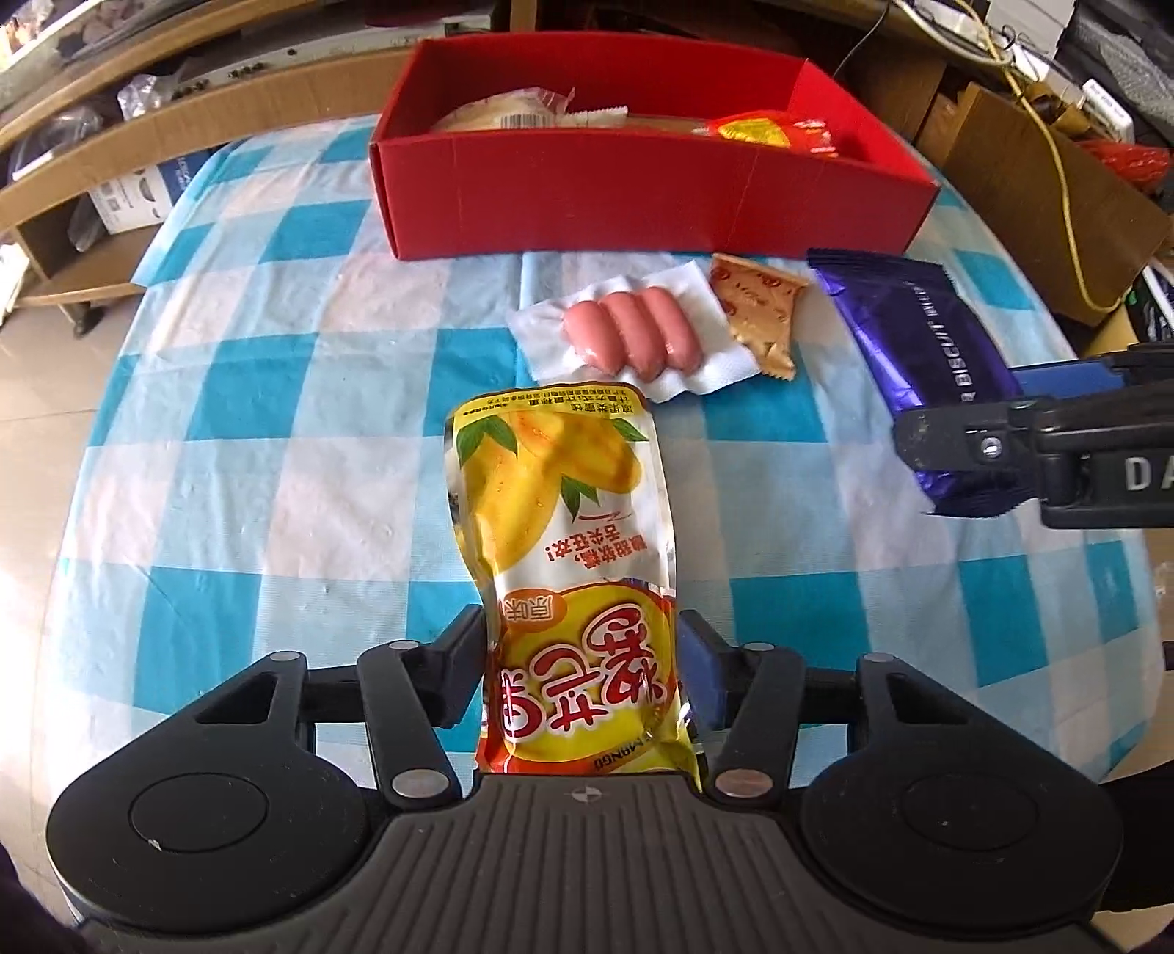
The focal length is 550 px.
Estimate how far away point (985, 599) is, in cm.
19.0
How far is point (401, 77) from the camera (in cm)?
22.1
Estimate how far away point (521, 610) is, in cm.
15.0
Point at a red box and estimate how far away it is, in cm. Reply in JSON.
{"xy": [503, 190], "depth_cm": 21.5}
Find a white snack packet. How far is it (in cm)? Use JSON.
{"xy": [536, 326], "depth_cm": 22.0}
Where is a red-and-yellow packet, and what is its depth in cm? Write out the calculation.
Location: (556, 478)
Opposite edges: (482, 596), (674, 575)
Size in the image = √((674 − 482)² + (596 − 575)²) = 193 px
Real size ≈ 5.7 cm
Depth = focal length × real size ÷ size in the image = 550 × 5.7 ÷ 193 = 16.2 cm
